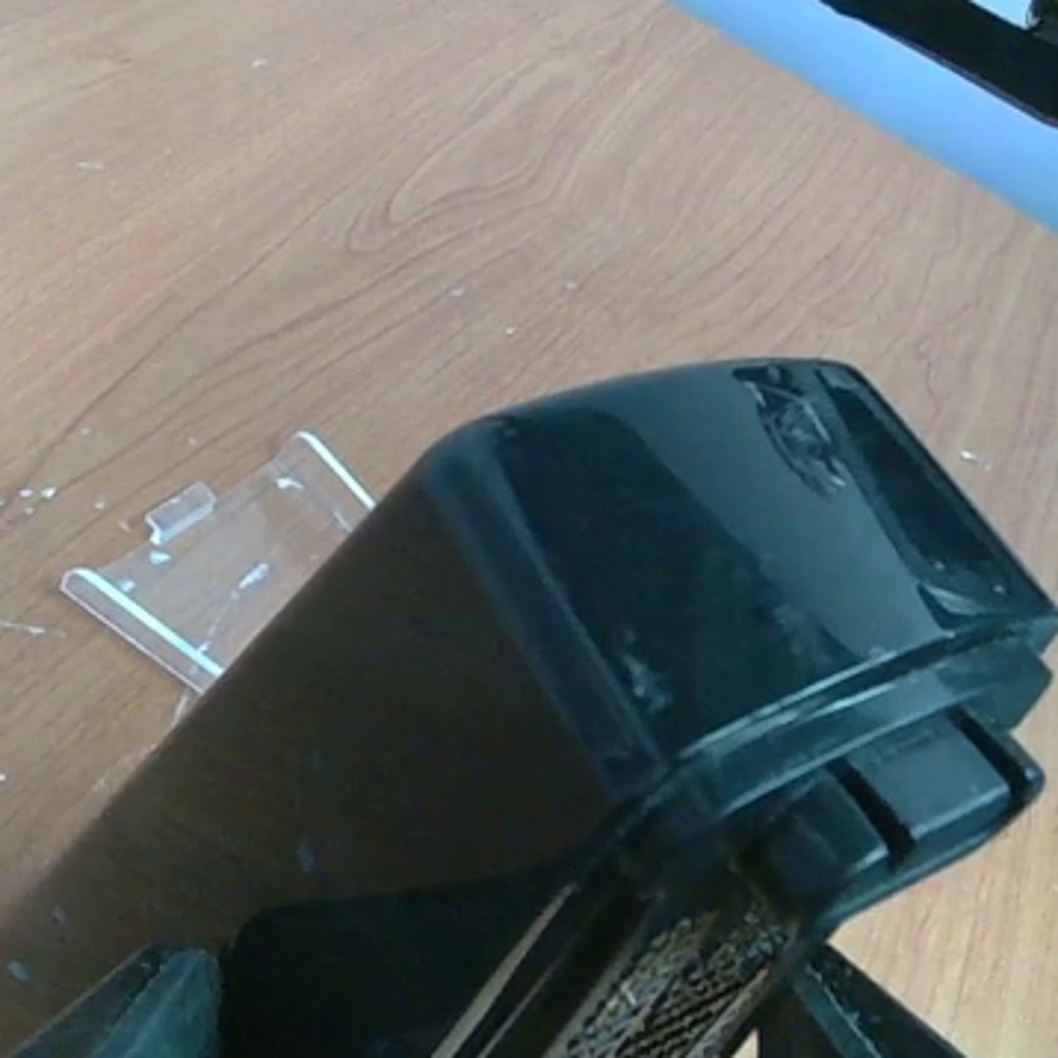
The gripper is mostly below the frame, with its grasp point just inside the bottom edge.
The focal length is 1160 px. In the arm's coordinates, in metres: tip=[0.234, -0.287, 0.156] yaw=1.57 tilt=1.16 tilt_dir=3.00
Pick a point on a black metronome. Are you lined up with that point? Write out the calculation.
Black metronome: at (654, 651)
Going straight down, the gripper lands at: (485, 1017)
Error right in the image ≈ -0.007 m, after correcting for the viewing angle (in raw pixels, the point is right of the landing spot)
Error up in the image ≈ 0.001 m
Image right, in the arm's axes = (cos(yaw), sin(yaw)) = (cos(1.57), sin(1.57)) = (0.001, 1.000)
Image up, in the arm's axes = (-sin(yaw), cos(yaw)) = (-1.000, 0.001)
Move = error right × image right + error up × image up = -0.007 × (0.001, 1.000) + 0.001 × (-1.000, 0.001) = (-0.001, -0.007) m
New position = tip + move = (0.234, -0.287) + (-0.001, -0.007) = (0.233, -0.294) m
Length of the move = √((-0.001)² + (-0.007)²) = 0.007 m
Lined up (within 0.02 m)? 0.007 < 0.02, so yes
